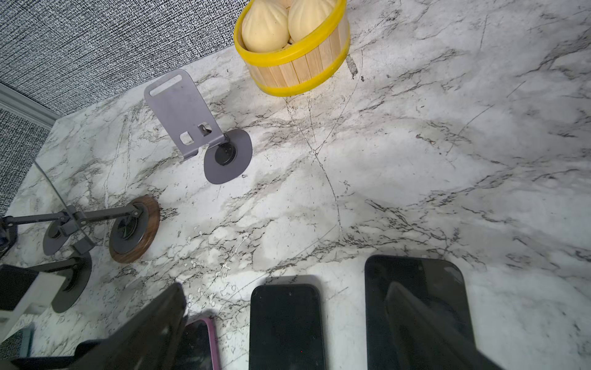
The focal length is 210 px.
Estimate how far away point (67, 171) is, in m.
0.474
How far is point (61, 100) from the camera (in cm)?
59.0
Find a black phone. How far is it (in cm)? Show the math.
Location: (284, 326)
Edges: (249, 326), (323, 326)
Size in pixels = 323 - 249 = 74 px
True size ~ 7.2 cm
Depth = focal length * true size / size in pixels = 210 * 7.2 / 74 = 20.4 cm
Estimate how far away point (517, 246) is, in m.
0.163
